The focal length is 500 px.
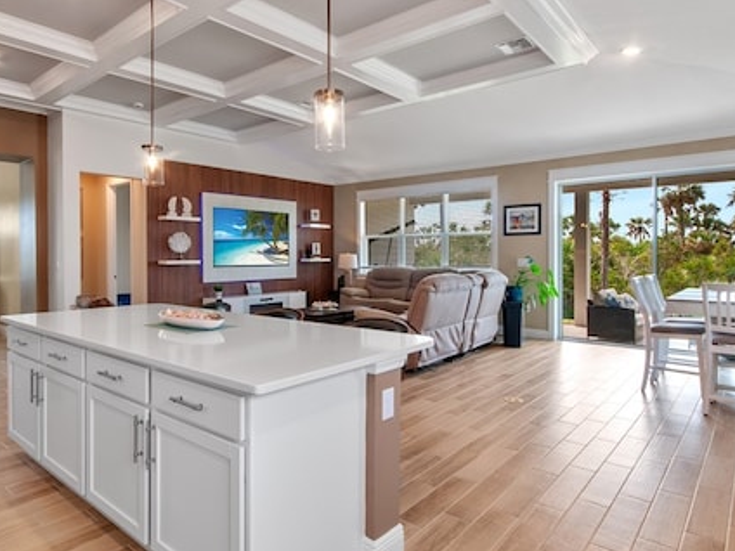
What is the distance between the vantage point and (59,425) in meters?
2.35

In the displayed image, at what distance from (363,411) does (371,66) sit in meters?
3.51

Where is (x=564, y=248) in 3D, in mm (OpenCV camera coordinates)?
(2722, -391, 7252)

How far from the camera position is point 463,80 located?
482 cm

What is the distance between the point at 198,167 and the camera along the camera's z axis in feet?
22.2

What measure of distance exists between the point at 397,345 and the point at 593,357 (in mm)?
4685

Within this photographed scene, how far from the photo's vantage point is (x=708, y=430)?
12.0 feet

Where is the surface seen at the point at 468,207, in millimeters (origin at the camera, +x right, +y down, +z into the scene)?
(1550, -1080, 7906)

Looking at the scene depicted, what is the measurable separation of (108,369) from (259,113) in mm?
4272

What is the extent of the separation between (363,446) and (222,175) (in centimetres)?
597

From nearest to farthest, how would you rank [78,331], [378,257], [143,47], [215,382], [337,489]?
[215,382] < [337,489] < [78,331] < [143,47] < [378,257]

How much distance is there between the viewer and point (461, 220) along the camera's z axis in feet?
26.2

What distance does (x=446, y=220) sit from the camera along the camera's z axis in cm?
813

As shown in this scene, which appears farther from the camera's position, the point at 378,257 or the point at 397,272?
the point at 378,257

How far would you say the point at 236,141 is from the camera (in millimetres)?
7070

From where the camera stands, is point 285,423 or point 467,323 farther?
point 467,323

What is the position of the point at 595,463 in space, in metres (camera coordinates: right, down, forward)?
(1.30, 1.08, 3.05)

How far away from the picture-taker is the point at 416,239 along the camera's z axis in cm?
849

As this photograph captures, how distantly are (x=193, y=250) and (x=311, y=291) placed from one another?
2.53 meters

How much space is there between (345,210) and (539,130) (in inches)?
152

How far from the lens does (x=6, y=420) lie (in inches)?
137

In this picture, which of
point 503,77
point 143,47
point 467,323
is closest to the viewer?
point 143,47

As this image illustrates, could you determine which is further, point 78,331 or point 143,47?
point 143,47
